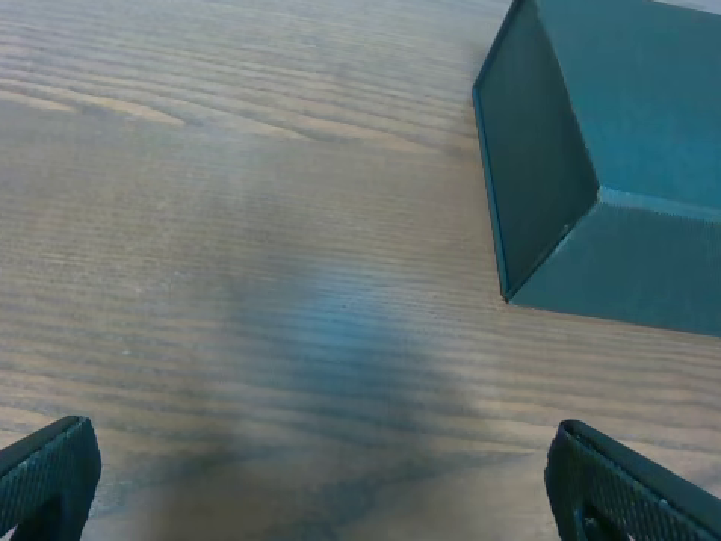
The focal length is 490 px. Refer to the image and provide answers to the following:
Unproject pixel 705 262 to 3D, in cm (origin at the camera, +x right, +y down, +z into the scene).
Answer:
(14.8, -0.4, 22.3)

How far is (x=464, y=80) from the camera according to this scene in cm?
37.0

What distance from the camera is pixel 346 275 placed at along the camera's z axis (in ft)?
0.808

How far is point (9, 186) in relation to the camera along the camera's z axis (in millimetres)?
230

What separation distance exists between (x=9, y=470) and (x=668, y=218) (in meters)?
0.223

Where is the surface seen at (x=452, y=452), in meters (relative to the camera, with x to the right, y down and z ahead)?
(0.038, 0.076, 0.208)

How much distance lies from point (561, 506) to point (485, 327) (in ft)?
0.516

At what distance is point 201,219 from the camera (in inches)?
9.66

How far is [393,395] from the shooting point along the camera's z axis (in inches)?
8.52

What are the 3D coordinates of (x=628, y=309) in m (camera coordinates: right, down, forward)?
(0.134, 0.019, 0.257)

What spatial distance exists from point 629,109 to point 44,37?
0.341m

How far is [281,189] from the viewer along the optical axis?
0.882 feet

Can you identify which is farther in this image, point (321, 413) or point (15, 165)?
point (15, 165)

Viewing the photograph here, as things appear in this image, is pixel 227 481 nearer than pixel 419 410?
Yes

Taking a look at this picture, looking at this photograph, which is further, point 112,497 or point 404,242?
point 404,242

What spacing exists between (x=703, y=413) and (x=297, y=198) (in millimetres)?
228

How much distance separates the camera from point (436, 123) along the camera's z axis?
332 mm

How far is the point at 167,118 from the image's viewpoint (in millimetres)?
280

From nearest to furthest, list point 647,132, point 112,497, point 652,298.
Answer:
point 112,497, point 647,132, point 652,298

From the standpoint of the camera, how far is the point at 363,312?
0.236 m

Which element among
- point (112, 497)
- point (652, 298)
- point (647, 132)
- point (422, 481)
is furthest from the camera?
point (652, 298)

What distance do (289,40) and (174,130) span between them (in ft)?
0.419

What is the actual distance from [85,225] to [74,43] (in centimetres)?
15.4
